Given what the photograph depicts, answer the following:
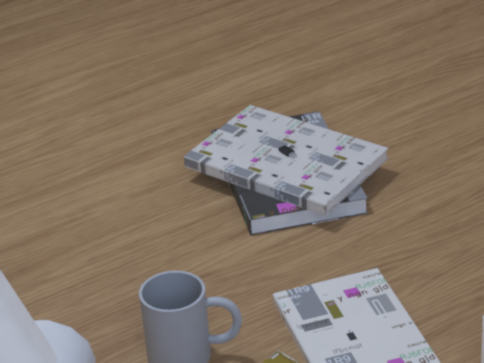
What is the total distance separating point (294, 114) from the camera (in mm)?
1997

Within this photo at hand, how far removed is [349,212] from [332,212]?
2.2cm

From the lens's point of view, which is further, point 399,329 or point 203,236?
point 203,236

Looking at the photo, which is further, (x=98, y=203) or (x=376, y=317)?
(x=98, y=203)

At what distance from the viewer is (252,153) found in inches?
72.82

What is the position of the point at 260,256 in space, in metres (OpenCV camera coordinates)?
(0.022, 0.089, 1.731)

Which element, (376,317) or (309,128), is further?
(309,128)

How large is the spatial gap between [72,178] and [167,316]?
430 mm

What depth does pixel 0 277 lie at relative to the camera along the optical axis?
1181 millimetres

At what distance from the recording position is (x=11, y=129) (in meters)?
2.010

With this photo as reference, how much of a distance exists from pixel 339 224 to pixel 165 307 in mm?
285

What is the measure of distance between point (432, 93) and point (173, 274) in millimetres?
606

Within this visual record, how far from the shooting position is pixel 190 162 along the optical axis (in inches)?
72.88

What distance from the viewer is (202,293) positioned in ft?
5.041

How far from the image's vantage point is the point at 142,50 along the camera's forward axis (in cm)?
217.8

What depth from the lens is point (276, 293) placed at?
165.0 centimetres

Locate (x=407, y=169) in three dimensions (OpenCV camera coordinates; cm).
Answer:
(21.2, -1.5, 186.7)

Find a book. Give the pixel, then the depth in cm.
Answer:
(280,175), 180.4 cm
